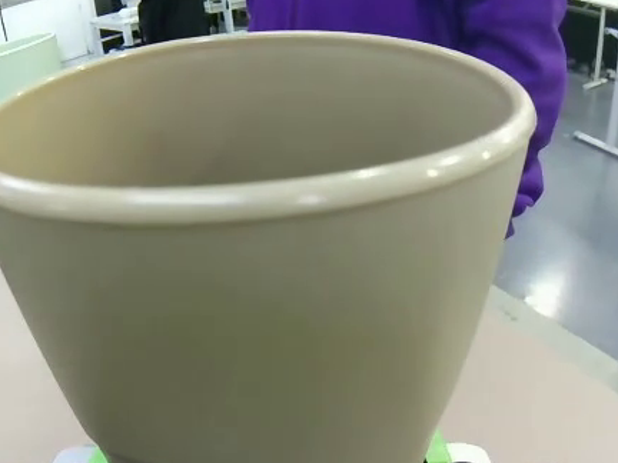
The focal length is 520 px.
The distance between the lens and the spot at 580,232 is 1938 millimetres.
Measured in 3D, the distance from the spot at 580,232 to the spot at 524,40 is 1755 millimetres.
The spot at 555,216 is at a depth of 2054 millimetres.
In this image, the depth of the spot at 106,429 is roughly 72 millimetres.
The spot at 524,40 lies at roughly 446 millimetres from the camera.
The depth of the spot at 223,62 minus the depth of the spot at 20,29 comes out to -3205 millimetres.
